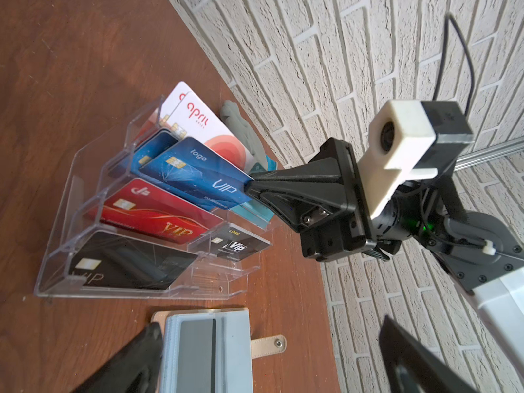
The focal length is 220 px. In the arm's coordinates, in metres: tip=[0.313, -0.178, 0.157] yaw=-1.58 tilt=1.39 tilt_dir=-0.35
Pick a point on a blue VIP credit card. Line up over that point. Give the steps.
Blue VIP credit card: pixel (189, 167)
Where the gripper would land: (74, 363)
Offset right in the image ≈ -0.035 m (as if seen from straight overhead; perspective puts the point's pixel right of the landing spot)
Offset up in the image ≈ 0.090 m
Image right, in the arm's axes = (cos(yaw), sin(yaw)) = (cos(-1.58), sin(-1.58)) = (-0.009, -1.000)
Image up, in the arm's axes = (-sin(yaw), cos(yaw)) = (1.000, -0.009)
Move = offset right * image right + offset up * image up = -0.035 * (-0.009, -1.000) + 0.090 * (1.000, -0.009) = (0.090, 0.034) m
Goal = tip + move = (0.313, -0.178) + (0.090, 0.034) = (0.403, -0.144) m
Distance to move = sqrt(0.090^2 + 0.034^2) = 0.096 m
Lined up already (within 0.02 m)? 0.096 >= 0.02, so no
